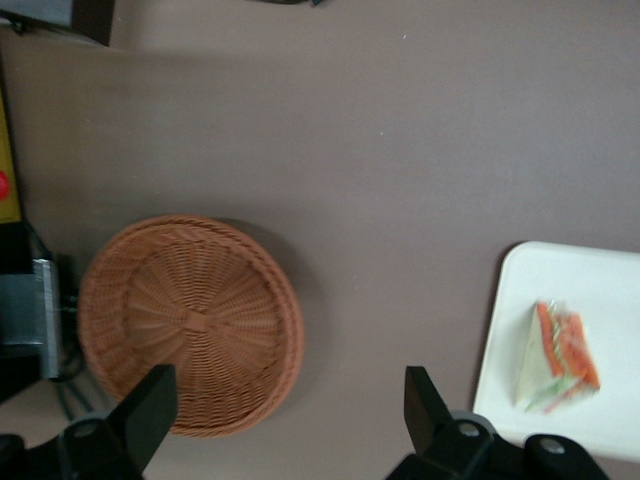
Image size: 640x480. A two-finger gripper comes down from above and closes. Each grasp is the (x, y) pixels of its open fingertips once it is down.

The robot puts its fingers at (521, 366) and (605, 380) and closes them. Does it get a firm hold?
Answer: Yes

